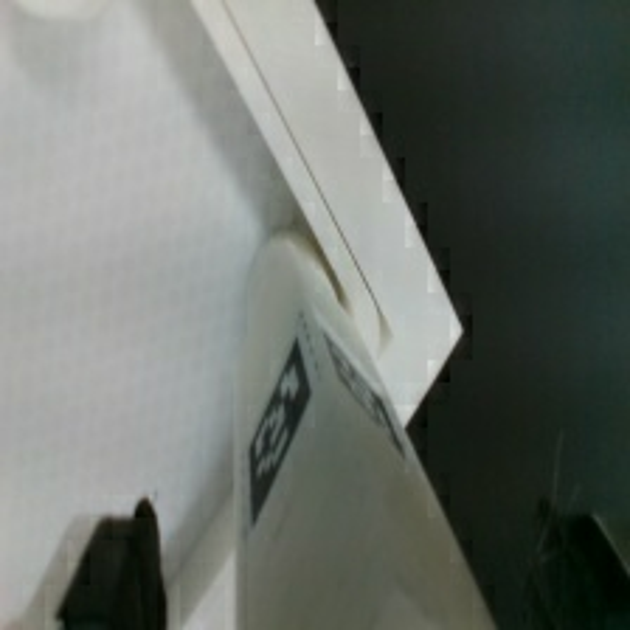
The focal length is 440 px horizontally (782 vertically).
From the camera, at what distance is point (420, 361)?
0.17 meters

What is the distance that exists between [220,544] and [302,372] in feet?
0.31

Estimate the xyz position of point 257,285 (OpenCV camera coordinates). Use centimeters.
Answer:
(-2.3, -0.5, 16.5)

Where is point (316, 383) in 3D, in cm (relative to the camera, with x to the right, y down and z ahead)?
(-0.1, 0.9, 9.5)

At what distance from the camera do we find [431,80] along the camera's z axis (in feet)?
0.58

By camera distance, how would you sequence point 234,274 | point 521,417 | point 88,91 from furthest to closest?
point 521,417 > point 234,274 > point 88,91

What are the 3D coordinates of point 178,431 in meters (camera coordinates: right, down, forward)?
(-0.058, 0.028, 0.182)

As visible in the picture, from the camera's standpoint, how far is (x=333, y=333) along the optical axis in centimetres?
11.2

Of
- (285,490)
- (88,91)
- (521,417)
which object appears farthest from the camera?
(521,417)

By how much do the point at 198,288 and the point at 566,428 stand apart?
7.13 inches

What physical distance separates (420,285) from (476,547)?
0.10m

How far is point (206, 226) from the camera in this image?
0.17 metres

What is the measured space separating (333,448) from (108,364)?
0.405 feet

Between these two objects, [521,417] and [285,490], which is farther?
[521,417]

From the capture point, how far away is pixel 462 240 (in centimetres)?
19.2

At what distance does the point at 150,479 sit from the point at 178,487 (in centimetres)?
1.1

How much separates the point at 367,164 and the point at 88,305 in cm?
10.7

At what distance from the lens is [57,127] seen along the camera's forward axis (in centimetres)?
15.3

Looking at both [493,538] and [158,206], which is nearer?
[158,206]

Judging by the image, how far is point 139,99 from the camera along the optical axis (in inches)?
6.16

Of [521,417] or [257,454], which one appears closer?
[257,454]

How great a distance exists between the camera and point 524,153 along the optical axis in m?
0.19

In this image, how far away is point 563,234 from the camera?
20.2 cm
